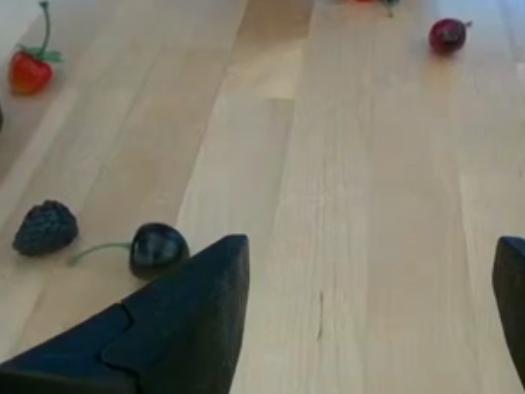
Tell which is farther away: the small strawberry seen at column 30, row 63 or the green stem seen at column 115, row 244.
I think the small strawberry.
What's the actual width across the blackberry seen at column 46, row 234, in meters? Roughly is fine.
Probably around 0.03 m.
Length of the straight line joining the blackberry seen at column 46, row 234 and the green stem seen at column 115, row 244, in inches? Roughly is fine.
roughly 1 in
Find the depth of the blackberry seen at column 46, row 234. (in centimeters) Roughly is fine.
Estimated at 25 cm.
